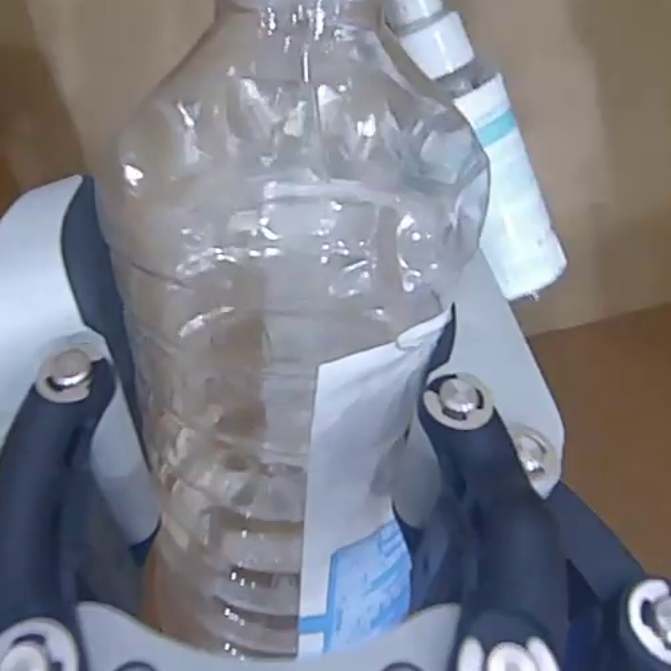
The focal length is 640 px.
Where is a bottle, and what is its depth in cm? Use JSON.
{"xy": [289, 200], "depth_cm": 8.9}
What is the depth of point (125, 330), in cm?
11.0
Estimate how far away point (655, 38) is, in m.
0.248
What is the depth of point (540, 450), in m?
0.088
